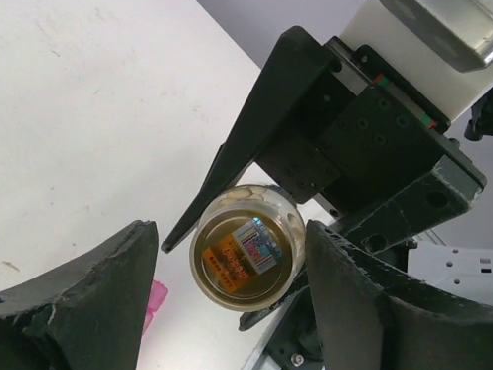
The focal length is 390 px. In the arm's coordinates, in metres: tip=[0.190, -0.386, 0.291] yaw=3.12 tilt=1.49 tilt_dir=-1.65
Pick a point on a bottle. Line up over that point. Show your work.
Bottle: at (246, 251)
Going straight down, the gripper lands at: (229, 228)
Offset right in the picture ≈ 0.004 m
Offset up in the picture ≈ -0.010 m
Picture right, in the arm's axes = (cos(yaw), sin(yaw)) = (cos(3.12), sin(3.12)) = (-1.000, 0.022)
Picture up, in the arm's axes = (-sin(yaw), cos(yaw)) = (-0.022, -1.000)
Move = offset right * picture right + offset up * picture up = 0.004 * (-1.000, 0.022) + (-0.010) * (-0.022, -1.000) = (-0.004, 0.010) m
New position = tip + move = (0.190, -0.386) + (-0.004, 0.010) = (0.186, -0.376) m
Distance to move = sqrt((-0.004)^2 + 0.010^2) = 0.011 m
Lined up already (within 0.02 m)? 0.011 < 0.02, so yes
